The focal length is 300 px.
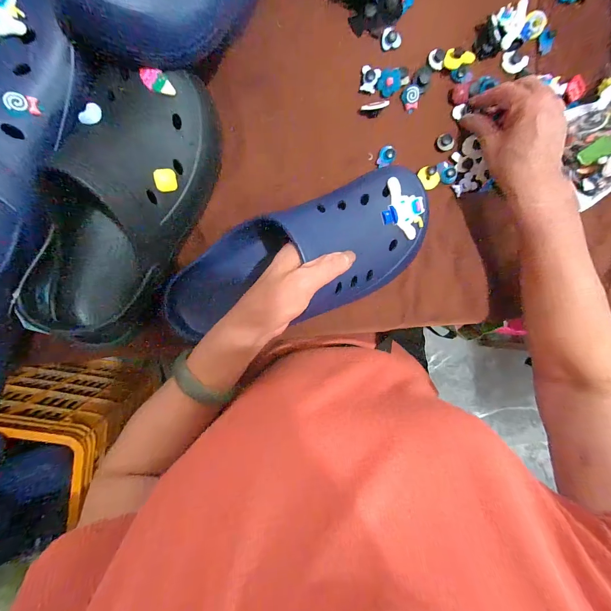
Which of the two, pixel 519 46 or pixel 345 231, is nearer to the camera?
pixel 345 231

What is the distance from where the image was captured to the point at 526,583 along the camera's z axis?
14.6 centimetres

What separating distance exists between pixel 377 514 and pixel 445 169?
340 millimetres

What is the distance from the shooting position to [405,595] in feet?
0.479

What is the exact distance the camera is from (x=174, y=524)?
0.598 ft

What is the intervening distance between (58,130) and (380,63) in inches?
12.68

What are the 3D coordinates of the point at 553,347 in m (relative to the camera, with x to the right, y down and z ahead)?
(0.251, 0.042, 0.306)

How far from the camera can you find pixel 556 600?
143 millimetres

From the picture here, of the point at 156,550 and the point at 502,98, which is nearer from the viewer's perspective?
the point at 156,550

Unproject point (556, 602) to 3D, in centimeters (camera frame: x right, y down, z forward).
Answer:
(11.8, 13.9, 14.2)

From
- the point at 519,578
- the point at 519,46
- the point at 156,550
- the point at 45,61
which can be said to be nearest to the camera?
the point at 519,578

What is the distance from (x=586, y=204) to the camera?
0.351 meters

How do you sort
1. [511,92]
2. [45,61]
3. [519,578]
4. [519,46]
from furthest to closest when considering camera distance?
[519,46] → [511,92] → [45,61] → [519,578]

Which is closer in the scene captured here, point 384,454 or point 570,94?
point 384,454

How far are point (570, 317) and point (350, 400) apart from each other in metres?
0.234

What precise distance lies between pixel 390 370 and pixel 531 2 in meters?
0.429

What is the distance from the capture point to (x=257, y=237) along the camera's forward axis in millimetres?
310

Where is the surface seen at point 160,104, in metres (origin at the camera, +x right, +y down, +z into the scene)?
(-0.126, -0.175, 0.262)

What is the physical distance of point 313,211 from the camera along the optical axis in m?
0.268

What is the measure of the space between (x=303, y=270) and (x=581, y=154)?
35.2 cm

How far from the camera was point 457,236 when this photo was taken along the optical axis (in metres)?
0.351

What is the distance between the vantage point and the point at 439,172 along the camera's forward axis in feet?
1.116

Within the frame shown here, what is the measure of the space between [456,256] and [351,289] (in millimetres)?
152
